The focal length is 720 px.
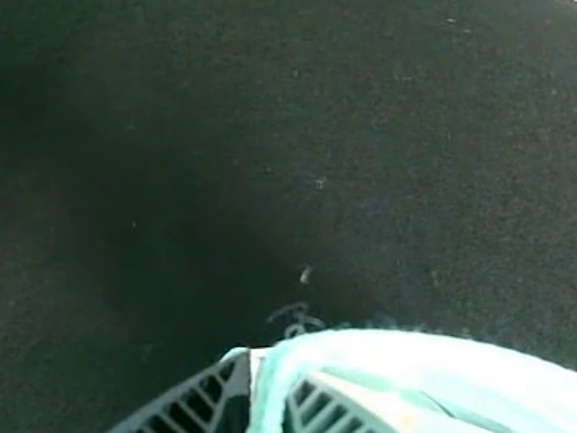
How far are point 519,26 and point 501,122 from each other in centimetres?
3.5

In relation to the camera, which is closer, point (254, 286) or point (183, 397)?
point (183, 397)

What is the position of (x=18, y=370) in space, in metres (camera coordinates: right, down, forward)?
(-0.082, 0.047, 0.220)

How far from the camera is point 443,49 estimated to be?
251 mm

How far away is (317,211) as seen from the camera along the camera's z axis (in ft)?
0.782

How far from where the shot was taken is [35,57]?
0.757 ft

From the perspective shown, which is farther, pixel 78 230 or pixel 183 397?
pixel 78 230

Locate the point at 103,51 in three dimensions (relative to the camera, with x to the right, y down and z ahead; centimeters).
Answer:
(-5.8, -5.2, 23.4)

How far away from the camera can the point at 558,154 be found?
0.831ft

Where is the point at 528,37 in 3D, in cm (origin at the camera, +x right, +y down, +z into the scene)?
(8.4, -6.3, 25.7)

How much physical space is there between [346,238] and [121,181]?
75mm

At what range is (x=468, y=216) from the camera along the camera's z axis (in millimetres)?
246

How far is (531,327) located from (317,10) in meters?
0.130

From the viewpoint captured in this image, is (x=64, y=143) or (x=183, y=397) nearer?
(x=183, y=397)

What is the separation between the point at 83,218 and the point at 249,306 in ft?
0.194

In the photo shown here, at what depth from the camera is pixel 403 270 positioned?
241 millimetres

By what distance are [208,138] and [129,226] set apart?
3.8 centimetres

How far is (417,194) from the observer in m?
0.244

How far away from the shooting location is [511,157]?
0.822 feet

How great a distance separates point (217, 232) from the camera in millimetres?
233

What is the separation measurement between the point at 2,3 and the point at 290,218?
111 millimetres
